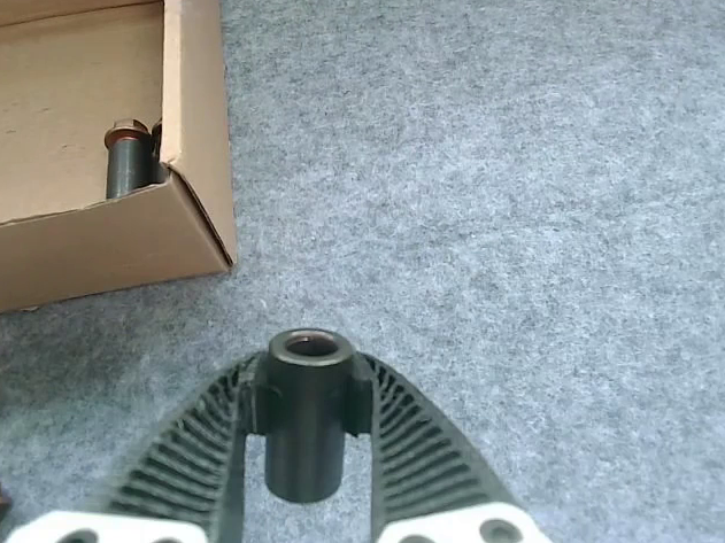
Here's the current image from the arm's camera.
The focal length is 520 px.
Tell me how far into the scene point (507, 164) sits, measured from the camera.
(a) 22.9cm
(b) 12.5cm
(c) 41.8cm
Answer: a
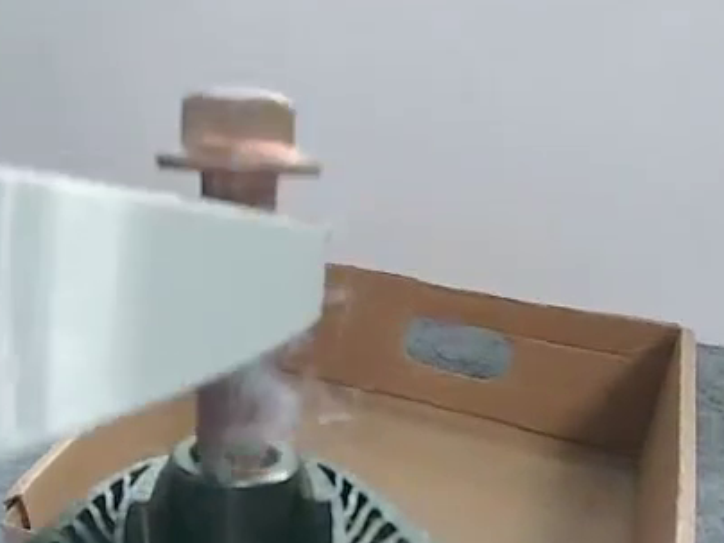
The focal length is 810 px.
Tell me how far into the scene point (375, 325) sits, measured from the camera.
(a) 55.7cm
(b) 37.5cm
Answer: b
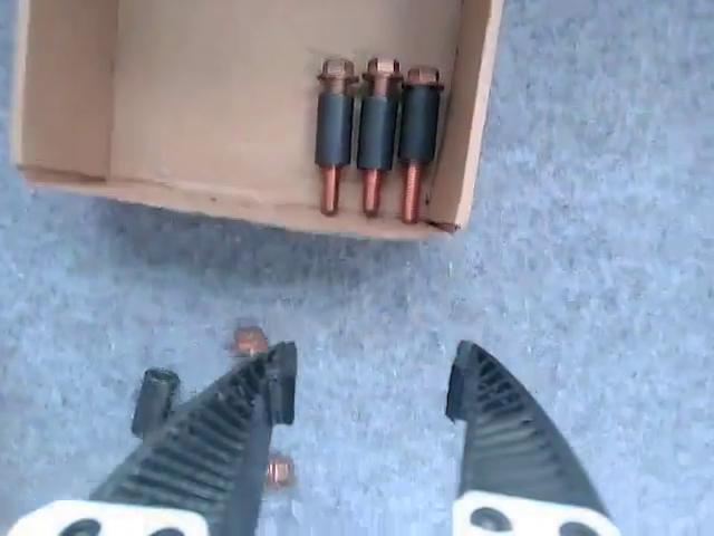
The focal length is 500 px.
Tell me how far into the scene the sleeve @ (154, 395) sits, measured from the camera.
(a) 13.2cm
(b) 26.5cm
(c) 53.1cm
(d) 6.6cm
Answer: b
